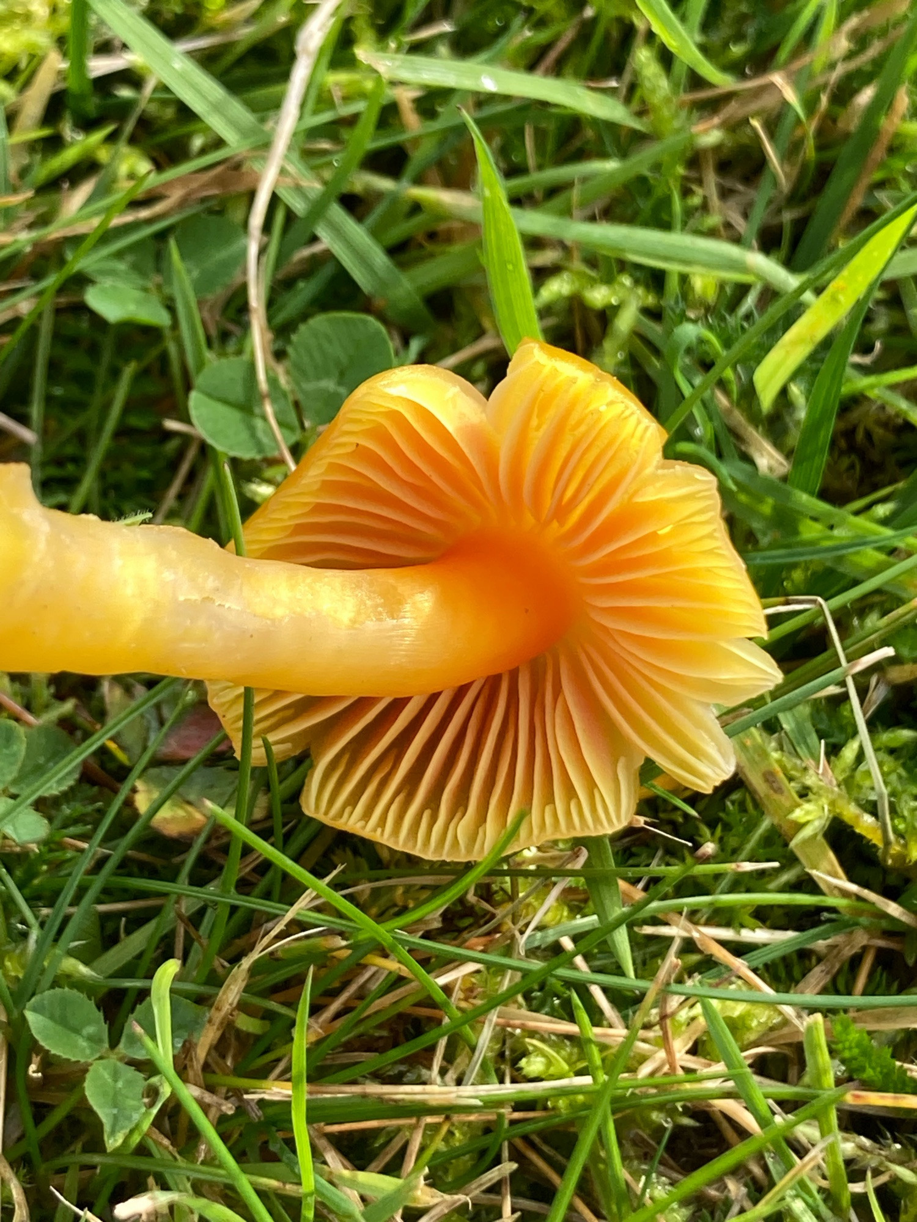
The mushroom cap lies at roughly 11.6 centimetres from the camera.
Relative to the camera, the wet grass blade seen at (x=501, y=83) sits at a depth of 12.6 centimetres.
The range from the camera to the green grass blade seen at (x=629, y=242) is 12.5 centimetres.
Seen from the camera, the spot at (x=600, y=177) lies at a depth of 12.7 centimetres.
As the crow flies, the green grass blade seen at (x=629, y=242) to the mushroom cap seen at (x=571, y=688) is 4.1 centimetres.
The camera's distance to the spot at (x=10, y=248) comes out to 12.3 centimetres.
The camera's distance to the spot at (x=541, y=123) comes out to 13.1 centimetres.
